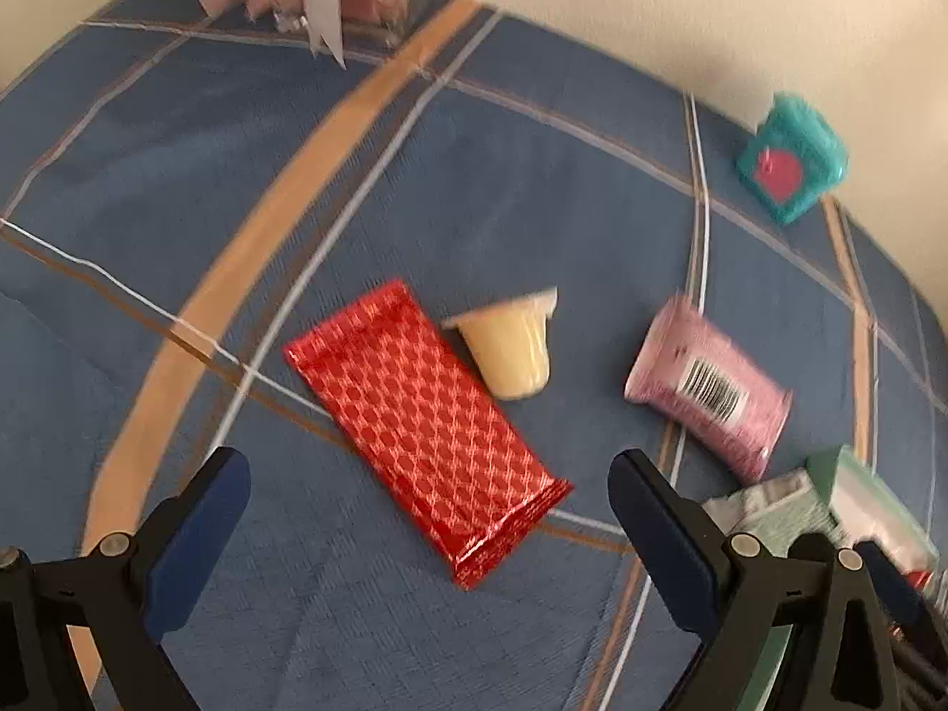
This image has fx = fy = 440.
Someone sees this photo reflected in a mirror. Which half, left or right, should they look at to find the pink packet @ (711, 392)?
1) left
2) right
1
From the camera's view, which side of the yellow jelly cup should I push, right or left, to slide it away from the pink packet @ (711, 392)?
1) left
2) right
2
